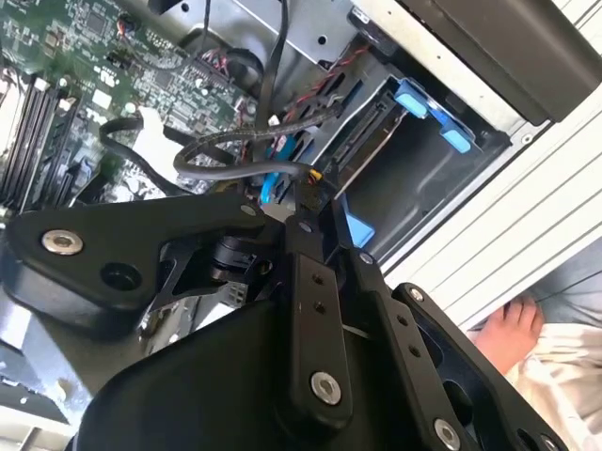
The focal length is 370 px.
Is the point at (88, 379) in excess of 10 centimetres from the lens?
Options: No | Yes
No
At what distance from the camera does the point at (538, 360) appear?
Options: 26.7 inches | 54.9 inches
26.7 inches
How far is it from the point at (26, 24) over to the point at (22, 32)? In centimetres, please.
0.7 centimetres
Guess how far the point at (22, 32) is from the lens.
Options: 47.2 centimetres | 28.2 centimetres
28.2 centimetres
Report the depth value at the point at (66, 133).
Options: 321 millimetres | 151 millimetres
321 millimetres
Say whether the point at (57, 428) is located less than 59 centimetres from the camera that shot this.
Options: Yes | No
Yes
